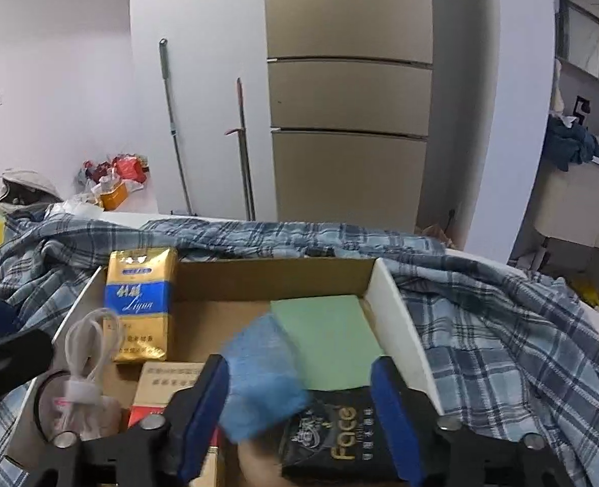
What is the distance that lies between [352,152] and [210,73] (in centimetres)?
91.8

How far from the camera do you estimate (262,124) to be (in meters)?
1.483

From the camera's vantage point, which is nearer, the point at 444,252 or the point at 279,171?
the point at 444,252

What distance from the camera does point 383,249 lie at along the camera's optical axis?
0.308m

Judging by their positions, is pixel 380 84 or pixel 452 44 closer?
pixel 380 84

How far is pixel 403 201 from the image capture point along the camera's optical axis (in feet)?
3.466

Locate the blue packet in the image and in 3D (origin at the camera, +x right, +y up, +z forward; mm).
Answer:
[260,389], at (-19, -70, 137)

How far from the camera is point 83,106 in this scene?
2199 millimetres

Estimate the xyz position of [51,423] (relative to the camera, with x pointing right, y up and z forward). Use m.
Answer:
(-0.153, -0.103, 0.119)

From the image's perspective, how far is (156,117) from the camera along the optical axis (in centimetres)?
154.5

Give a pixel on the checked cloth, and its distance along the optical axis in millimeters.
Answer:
[526,328], 197 millimeters

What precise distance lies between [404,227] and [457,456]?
111.5 cm

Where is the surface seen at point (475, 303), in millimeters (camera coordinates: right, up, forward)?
(152, -48, 234)

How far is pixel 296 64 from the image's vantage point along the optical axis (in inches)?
34.66

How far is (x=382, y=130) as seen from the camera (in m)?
0.946

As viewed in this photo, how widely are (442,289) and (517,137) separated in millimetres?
1021

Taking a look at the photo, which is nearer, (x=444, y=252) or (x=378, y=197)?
(x=444, y=252)

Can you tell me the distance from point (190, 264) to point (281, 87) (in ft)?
2.862

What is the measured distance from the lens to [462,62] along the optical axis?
110.2 cm
